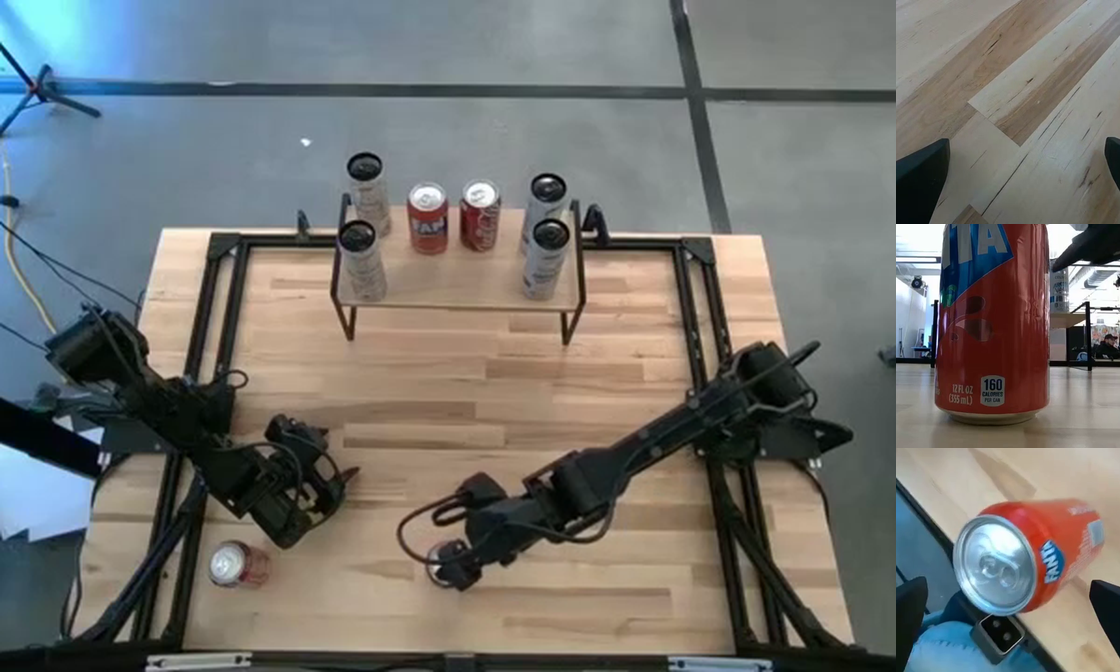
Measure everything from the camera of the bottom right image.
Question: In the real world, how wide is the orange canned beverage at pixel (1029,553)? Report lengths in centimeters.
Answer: Width-wise, the orange canned beverage at pixel (1029,553) comes in at 5.7 cm.

